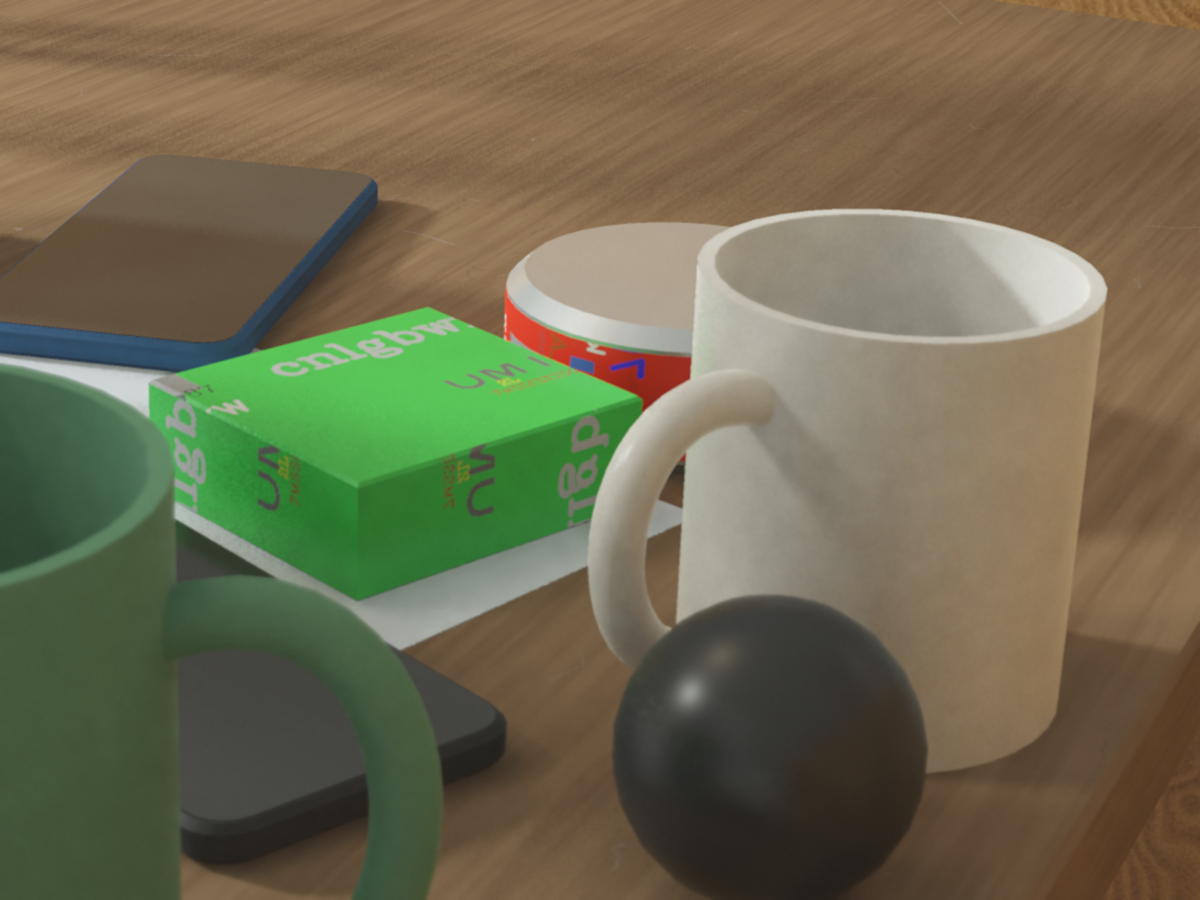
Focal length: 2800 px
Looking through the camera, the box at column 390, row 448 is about 57.5 cm away.
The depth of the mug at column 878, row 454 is 48.8 cm.
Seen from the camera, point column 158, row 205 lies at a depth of 77.5 cm.
